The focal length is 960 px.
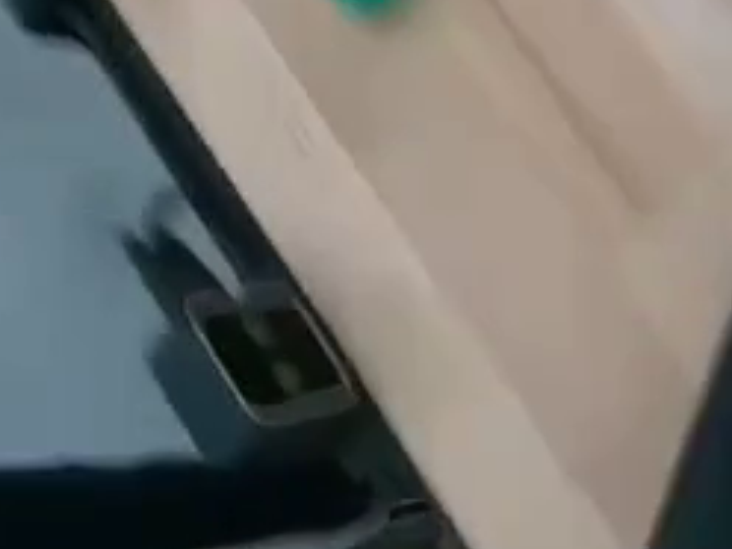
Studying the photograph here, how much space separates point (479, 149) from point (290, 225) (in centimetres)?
7.9

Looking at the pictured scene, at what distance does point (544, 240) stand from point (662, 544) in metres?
0.107

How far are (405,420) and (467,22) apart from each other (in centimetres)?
12.5

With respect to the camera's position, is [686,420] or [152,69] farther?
[152,69]

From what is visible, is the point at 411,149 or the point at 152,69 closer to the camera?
the point at 411,149

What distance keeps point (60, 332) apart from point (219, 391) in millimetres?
1423

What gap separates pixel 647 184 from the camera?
0.256m

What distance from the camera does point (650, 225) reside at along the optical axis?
10.07 inches

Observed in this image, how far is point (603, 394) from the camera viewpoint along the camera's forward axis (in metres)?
0.266

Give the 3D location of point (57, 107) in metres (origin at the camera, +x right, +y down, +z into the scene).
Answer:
(-0.452, -0.247, 1.615)

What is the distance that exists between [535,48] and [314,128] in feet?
0.278

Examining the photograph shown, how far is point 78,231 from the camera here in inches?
62.75

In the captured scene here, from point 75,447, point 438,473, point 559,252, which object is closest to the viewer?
point 559,252

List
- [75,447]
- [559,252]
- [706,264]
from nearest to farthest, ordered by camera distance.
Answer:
[706,264], [559,252], [75,447]

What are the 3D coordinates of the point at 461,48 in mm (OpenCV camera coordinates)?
(30, -67, 293)

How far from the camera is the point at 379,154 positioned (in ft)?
1.029

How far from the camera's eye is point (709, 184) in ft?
0.804

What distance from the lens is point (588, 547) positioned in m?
0.270

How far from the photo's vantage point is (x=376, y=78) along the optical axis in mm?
313

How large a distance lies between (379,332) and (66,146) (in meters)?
1.377

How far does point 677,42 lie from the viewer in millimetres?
250

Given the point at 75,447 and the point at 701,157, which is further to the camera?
the point at 75,447

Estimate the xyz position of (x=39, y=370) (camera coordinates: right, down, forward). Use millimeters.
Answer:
(-512, 161, 1678)
